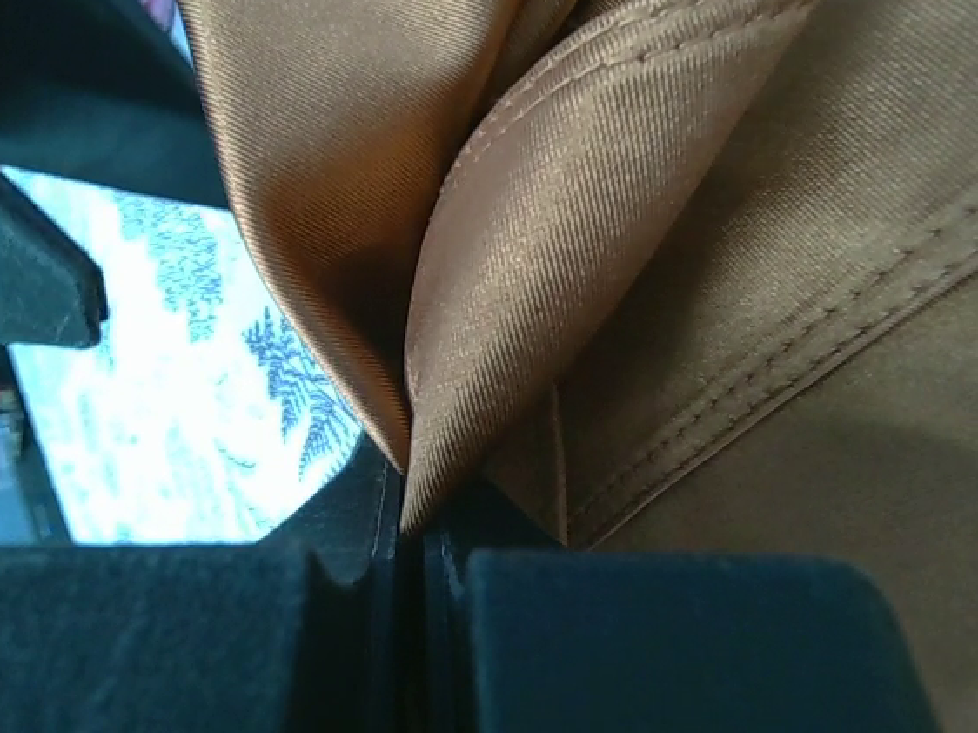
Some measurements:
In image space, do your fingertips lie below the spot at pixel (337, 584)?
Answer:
No
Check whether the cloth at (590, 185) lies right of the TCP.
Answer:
Yes
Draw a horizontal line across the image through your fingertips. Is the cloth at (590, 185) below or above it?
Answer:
Above
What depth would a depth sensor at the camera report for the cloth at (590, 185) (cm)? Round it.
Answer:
Around 8cm
